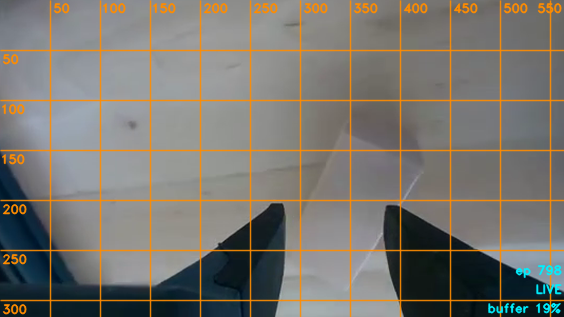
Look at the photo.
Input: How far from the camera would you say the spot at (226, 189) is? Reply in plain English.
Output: The depth at the spot at (226, 189) is 6.8in.
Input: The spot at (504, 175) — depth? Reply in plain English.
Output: The range from the camera to the spot at (504, 175) is 5.1in.
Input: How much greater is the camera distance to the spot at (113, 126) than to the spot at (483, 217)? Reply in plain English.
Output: The spot at (113, 126) is more remote from the camera than the spot at (483, 217) by 1.6in.
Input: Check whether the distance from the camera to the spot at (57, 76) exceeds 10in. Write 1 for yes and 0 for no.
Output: 0
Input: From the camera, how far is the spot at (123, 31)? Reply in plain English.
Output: Relative to the camera, the spot at (123, 31) sits at a depth of 6.2in.
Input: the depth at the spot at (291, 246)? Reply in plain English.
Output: The z-distance from the camera to the spot at (291, 246) is 6.9in.
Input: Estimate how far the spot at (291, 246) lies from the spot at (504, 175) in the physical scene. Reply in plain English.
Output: Between the spot at (504, 175) and the spot at (291, 246), the distance is 4.0in.
